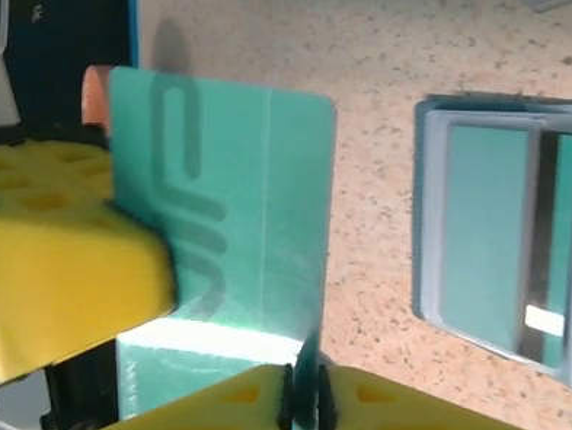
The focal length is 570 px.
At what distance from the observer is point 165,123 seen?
100mm

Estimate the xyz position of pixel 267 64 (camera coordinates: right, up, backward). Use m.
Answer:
(-0.013, 0.104, -0.392)

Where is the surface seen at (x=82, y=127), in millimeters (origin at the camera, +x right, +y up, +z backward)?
(-58, 25, -161)

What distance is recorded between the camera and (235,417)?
0.238ft

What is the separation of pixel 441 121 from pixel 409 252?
0.070 m

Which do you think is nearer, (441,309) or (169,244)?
(169,244)

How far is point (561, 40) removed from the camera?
0.196 metres

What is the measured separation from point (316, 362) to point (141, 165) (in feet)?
0.157

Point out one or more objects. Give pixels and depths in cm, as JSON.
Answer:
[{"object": "thin teal-green plastic credit card", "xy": [223, 197], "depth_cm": 9.7}]

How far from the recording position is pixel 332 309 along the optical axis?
357mm

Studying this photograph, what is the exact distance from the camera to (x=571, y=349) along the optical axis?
200mm

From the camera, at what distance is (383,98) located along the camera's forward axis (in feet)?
0.941

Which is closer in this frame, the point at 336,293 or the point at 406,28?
the point at 406,28

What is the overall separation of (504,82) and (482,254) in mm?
69

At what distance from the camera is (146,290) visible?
10.8cm

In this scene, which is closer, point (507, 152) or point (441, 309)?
point (507, 152)

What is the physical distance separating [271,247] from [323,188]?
14 millimetres

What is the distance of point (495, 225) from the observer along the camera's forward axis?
0.728 ft
